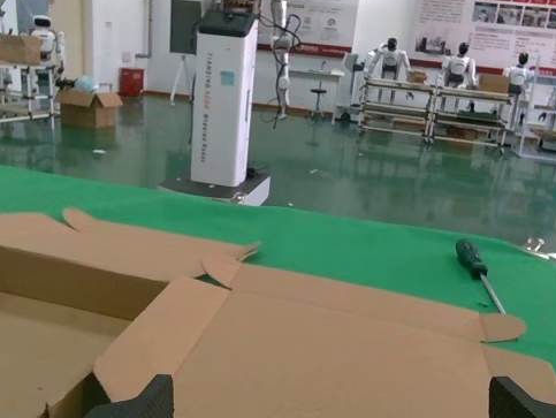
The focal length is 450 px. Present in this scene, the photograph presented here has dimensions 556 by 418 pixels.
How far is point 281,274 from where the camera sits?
1.836ft

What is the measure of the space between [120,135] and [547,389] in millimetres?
4940

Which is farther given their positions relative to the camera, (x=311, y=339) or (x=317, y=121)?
(x=317, y=121)

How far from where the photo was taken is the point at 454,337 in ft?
1.477

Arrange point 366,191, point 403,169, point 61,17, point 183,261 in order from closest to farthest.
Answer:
1. point 183,261
2. point 366,191
3. point 403,169
4. point 61,17

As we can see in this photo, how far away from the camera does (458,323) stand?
48.1 cm

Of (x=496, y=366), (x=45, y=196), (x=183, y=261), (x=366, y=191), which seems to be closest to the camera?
(x=496, y=366)

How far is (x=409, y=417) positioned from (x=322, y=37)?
653.6cm

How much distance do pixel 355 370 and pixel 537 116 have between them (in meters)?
6.251

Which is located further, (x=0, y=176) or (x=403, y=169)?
(x=403, y=169)

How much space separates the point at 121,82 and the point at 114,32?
2.268ft

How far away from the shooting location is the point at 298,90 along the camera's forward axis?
654.1 cm

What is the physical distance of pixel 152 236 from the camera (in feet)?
2.195

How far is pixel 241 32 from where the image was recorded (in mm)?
2357

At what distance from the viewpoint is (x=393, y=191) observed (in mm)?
3764

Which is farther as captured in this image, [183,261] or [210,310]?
[183,261]

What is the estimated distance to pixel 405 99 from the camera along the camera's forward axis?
19.445 feet

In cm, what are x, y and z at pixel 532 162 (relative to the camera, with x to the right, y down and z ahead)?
(303.3, -54.9, 521.5)

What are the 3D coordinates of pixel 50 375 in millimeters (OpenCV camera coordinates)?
(-187, 137, 378)

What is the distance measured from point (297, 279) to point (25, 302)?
296mm

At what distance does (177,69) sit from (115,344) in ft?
22.922

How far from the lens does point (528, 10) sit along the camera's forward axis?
5.729m

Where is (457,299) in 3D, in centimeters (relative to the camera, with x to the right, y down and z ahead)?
(23.1, 11.7, 57.2)
